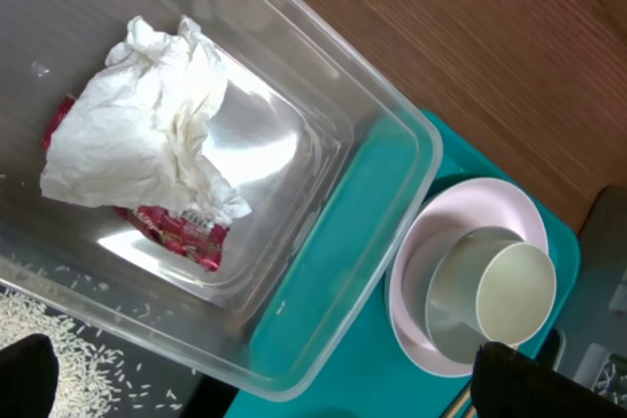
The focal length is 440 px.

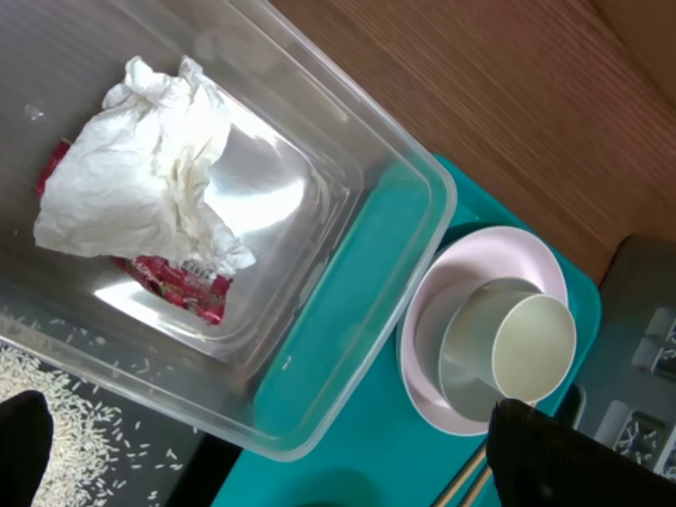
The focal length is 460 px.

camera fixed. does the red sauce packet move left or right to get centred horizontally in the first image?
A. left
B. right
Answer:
B. right
